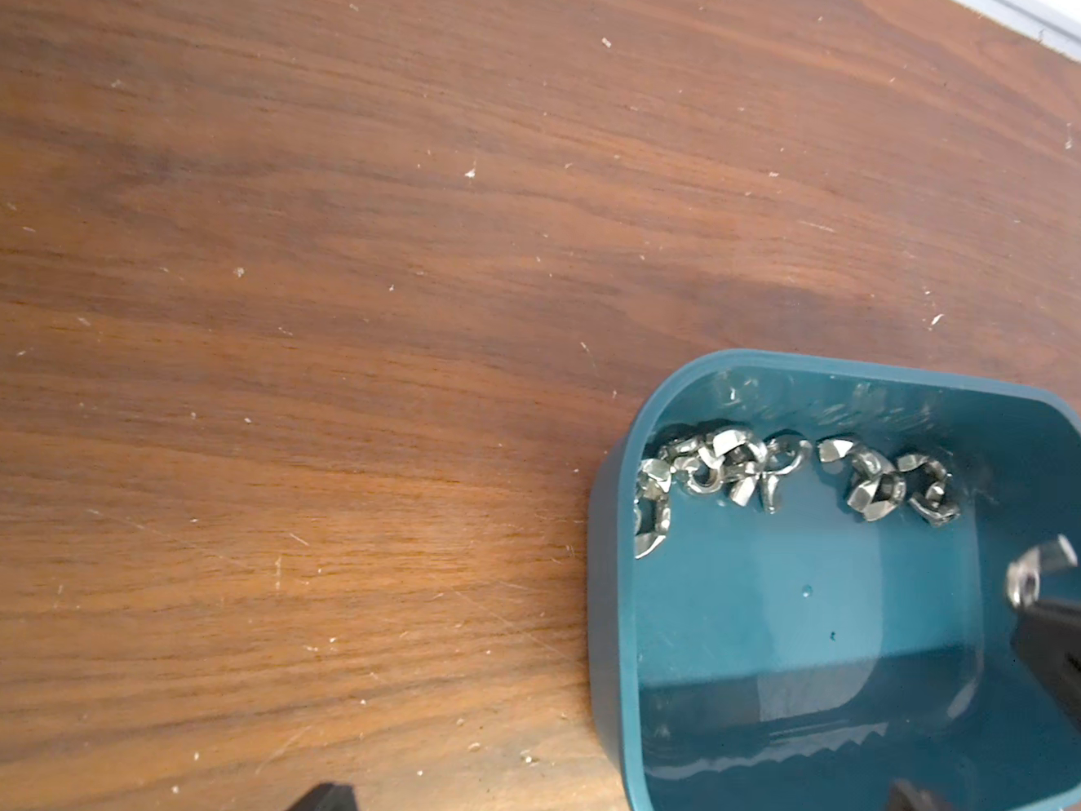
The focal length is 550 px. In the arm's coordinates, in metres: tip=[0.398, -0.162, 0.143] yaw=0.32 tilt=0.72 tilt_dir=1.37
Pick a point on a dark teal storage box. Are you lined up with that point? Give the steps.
Dark teal storage box: at (806, 669)
Going straight down, the gripper lands at: (482, 674)
Error right in the picture ≈ 0.149 m
Error up in the picture ≈ -0.007 m
Picture right, in the arm's axes = (cos(yaw), sin(yaw)) = (cos(0.32), sin(0.32)) = (0.949, 0.315)
Picture up, in the arm's axes = (-sin(yaw), cos(yaw)) = (-0.315, 0.949)
Move = error right × picture right + error up × picture up = 0.149 × (0.949, 0.315) + (-0.007) × (-0.315, 0.949) = (0.144, 0.040) m
New position = tip + move = (0.398, -0.162) + (0.144, 0.040) = (0.542, -0.122) m
Distance to move = √(0.144² + 0.040²) = 0.149 m
Lined up (within 0.02 m)? 0.149 ≥ 0.02, so no
